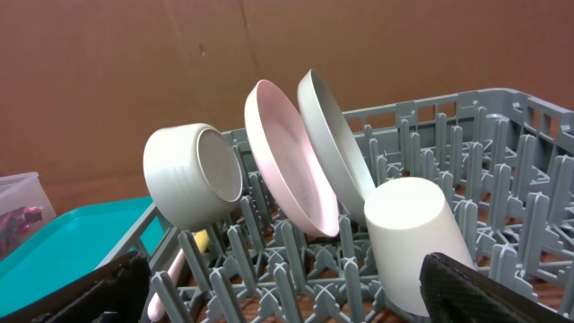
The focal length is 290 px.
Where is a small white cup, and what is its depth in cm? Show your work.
Pixel: (411, 222)
Edge pixels: (376, 262), (457, 227)
Size in pixels = √((457 - 376)² + (262 - 227)²) = 88 px
Physical size ≈ 6.2 cm
Distance = focal length · physical size / size in pixels = 290 · 6.2 / 88 = 20.4 cm
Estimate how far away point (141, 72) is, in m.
0.618
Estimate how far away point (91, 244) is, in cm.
47.3
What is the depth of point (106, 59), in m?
0.617
